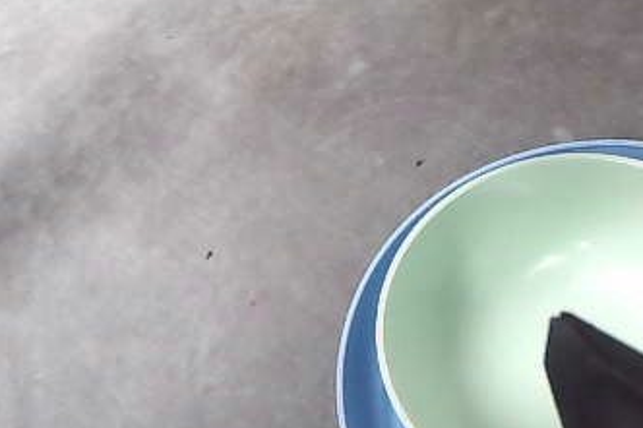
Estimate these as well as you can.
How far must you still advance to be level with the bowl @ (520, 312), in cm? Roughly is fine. Roughly 21 centimetres ahead of the tips.
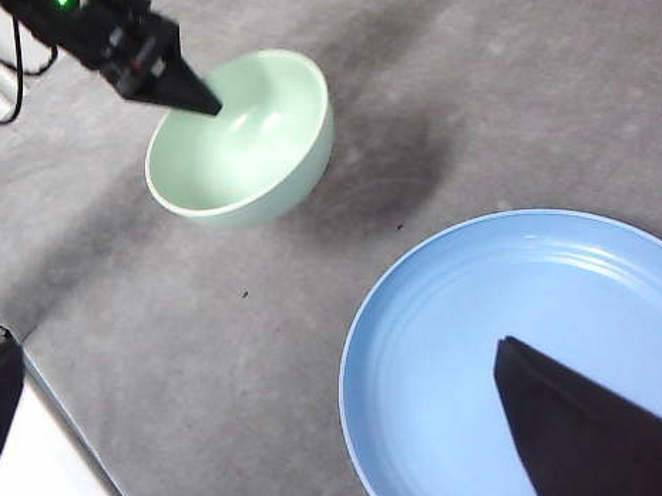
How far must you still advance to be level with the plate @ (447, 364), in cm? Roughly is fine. Roughly 20 centimetres ahead of the tips.
